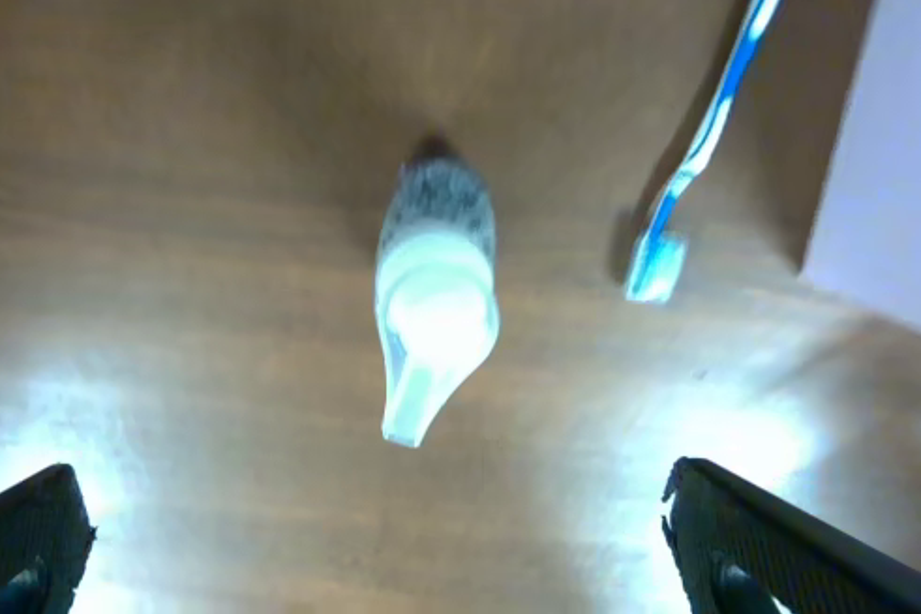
1. What's the left-right separation from the fingertips to the blue toothbrush (inches)? Round it. Spell it out.
Six inches to the right.
2. Depth of the blue toothbrush from the viewer (inches)? Round it. Spell it out.
Thirteen inches.
